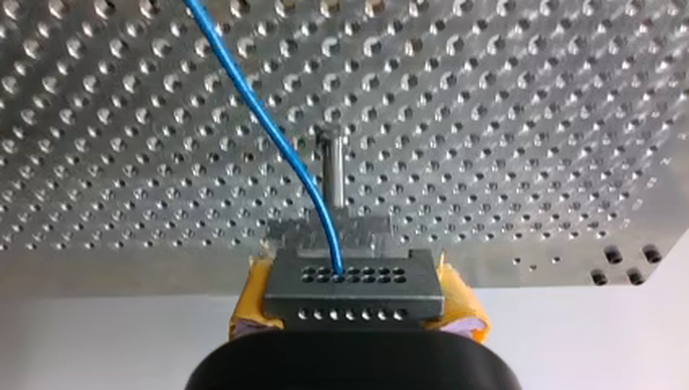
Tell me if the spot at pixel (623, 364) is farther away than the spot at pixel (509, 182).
Yes.
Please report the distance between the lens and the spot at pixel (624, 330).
0.468m.
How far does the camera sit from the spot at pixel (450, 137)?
0.281m.
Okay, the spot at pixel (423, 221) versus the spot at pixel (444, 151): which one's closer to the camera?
The spot at pixel (444, 151).
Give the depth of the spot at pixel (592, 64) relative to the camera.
0.249m.
